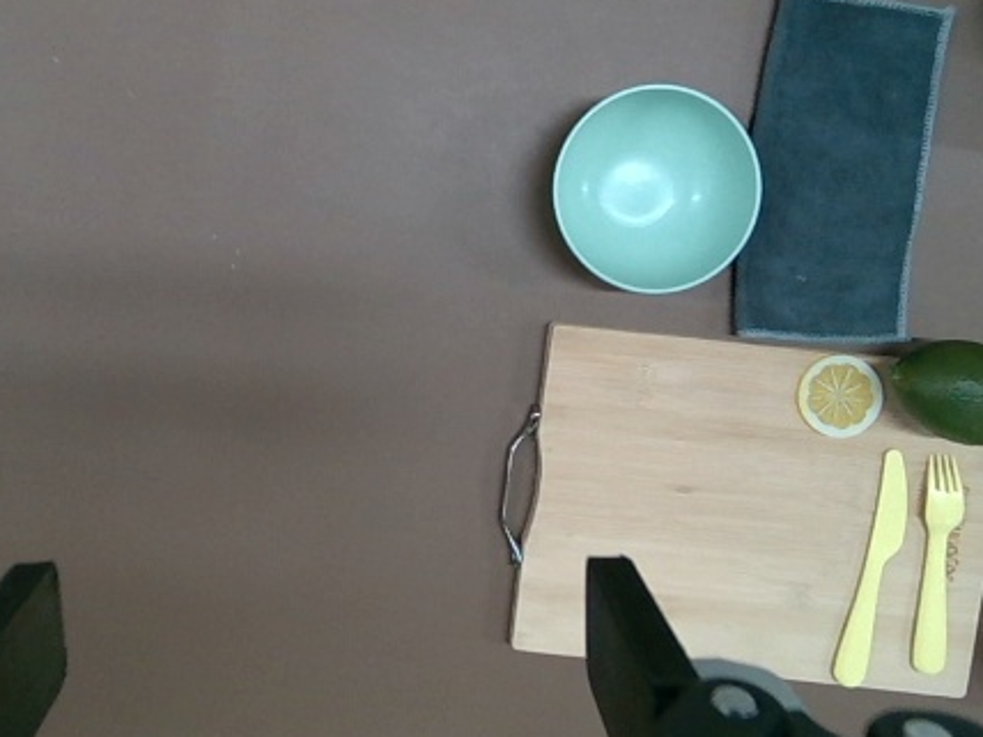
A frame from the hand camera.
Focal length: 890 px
Operator: Compared with panning left, does panning the camera right carry more or less chance of the green bowl seen at x=658, y=177 blocking the middle of the view? Format: JSON
Robot: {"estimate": "more"}
Operator: If you swept your gaze across the photo from one side edge to the other, which edge, left or right, should you start from to reach the cutting board seen at x=683, y=464 as late as possible? Format: JSON
Robot: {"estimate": "left"}
